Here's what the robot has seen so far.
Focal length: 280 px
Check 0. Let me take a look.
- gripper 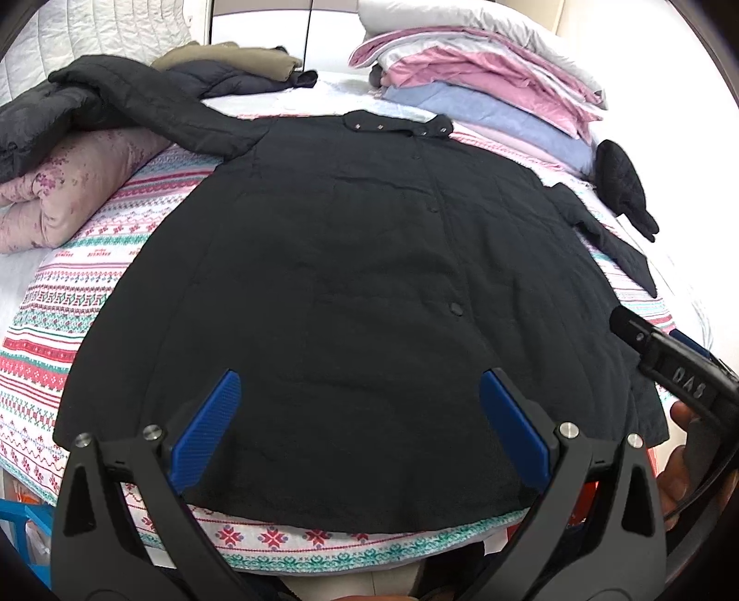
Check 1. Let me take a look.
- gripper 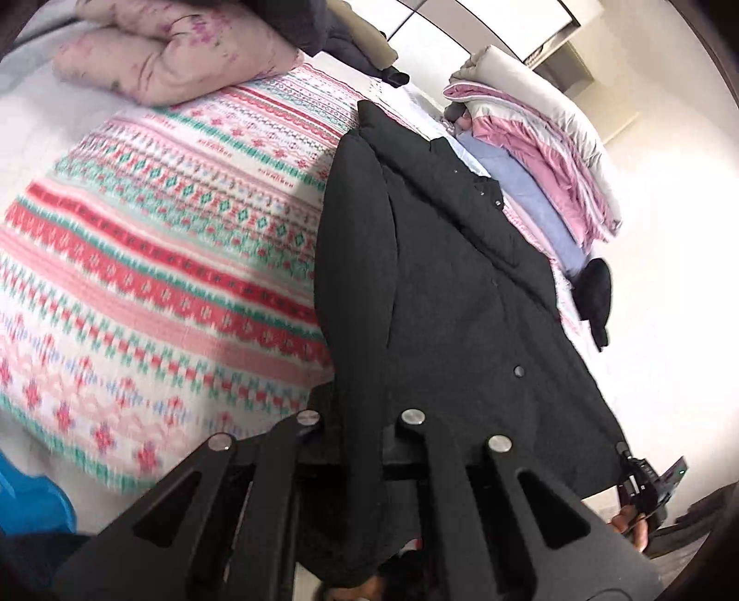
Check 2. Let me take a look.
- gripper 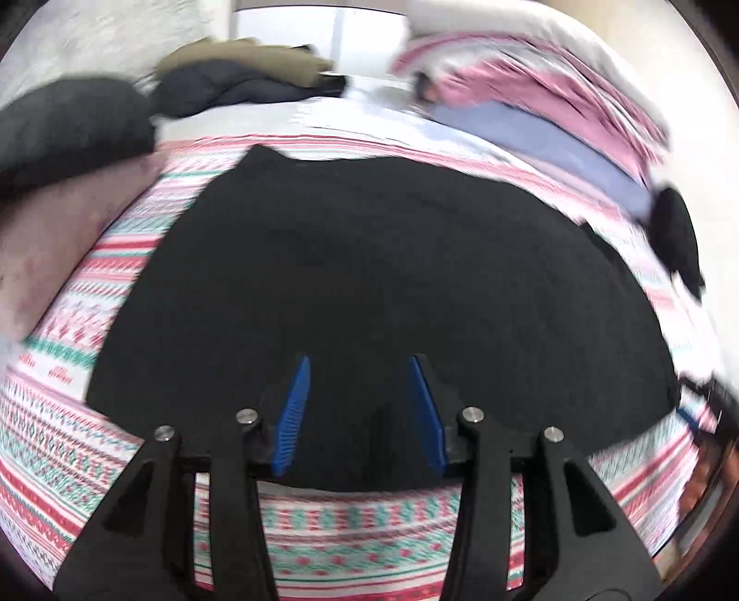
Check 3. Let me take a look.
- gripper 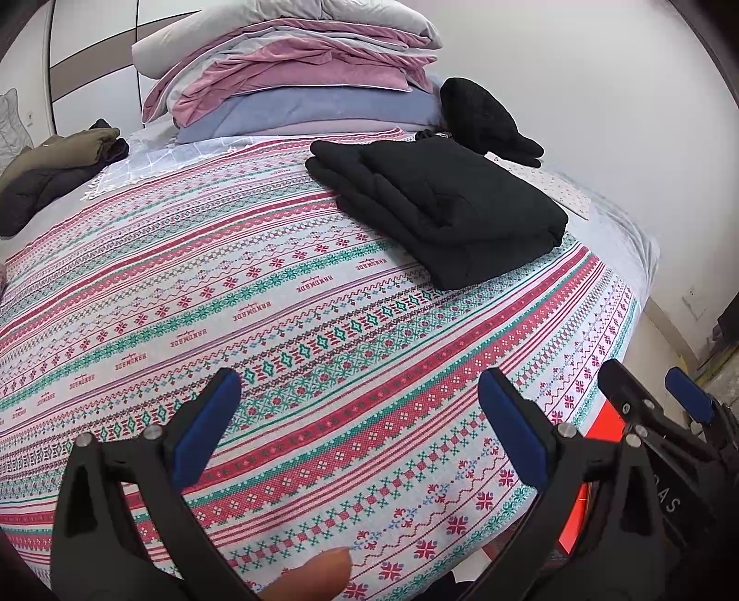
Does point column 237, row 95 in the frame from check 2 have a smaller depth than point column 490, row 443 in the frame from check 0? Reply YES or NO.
NO

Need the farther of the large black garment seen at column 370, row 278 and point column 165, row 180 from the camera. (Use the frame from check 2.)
point column 165, row 180

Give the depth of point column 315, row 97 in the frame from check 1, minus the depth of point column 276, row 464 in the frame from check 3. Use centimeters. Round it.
25

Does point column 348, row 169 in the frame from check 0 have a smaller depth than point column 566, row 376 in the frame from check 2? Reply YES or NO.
NO

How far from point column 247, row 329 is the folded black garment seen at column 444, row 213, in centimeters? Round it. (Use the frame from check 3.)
22

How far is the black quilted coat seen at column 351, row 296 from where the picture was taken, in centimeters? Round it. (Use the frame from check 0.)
23

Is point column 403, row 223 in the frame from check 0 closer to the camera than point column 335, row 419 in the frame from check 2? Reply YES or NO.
NO

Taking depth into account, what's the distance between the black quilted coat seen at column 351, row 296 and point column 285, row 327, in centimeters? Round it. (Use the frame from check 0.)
6

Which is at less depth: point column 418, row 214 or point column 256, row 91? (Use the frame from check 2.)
point column 418, row 214

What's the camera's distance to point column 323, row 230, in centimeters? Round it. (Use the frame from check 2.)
24

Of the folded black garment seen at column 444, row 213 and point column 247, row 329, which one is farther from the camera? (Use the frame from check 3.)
folded black garment seen at column 444, row 213

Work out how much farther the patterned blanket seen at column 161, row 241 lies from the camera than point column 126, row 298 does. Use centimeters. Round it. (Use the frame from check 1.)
3

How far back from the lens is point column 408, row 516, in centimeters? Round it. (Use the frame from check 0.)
12

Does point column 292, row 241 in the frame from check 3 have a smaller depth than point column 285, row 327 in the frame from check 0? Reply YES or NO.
NO

